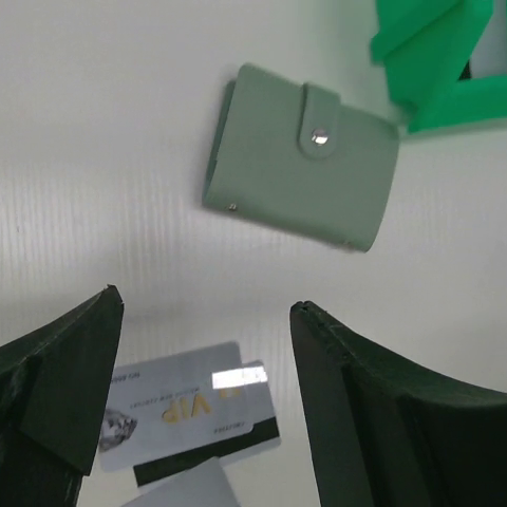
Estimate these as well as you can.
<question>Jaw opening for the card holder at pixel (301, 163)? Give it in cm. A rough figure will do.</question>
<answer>11 cm</answer>
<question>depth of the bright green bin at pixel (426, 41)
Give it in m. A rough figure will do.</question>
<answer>0.22 m</answer>
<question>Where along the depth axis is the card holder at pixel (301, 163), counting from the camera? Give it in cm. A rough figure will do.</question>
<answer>23 cm</answer>
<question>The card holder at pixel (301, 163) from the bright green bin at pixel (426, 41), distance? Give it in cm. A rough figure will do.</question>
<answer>9 cm</answer>
